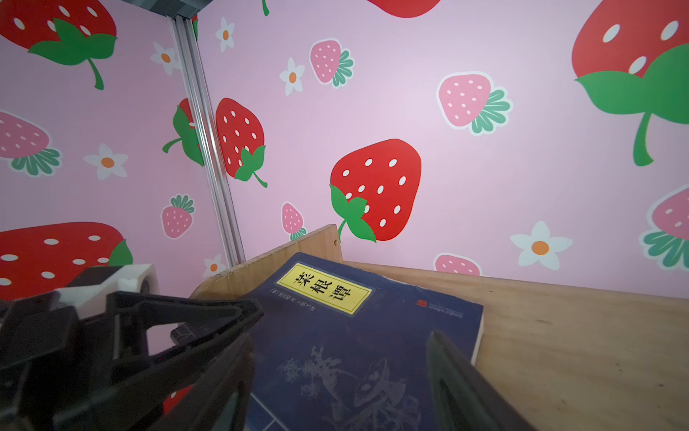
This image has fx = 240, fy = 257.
What's the depth of the yellow label at column 327, row 289 in this frame? Don't use digits.
Answer:
Twenty-two centimetres.
Say whether the arm needs to shift left or right to align with the yellow label at column 327, row 289.
Answer:
Left.
